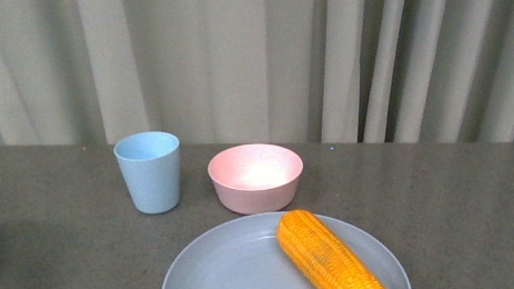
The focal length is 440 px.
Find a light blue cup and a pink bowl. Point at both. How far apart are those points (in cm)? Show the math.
Light blue cup: at (159, 146), depth ~ 57.0 cm
Pink bowl: at (255, 176), depth ~ 61.8 cm
Gap across the image ~ 12.8 cm
Depth gap = 61.8 - 57.0 = 4.8 cm
Distance = sqrt(gap across the image**2 + depth gap**2) = sqrt(12.8**2 + 4.8**2) = 13.7 cm
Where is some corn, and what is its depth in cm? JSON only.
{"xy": [324, 259], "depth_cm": 40.7}
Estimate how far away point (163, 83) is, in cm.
69.7
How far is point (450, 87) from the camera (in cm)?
68.1
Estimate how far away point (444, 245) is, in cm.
50.3
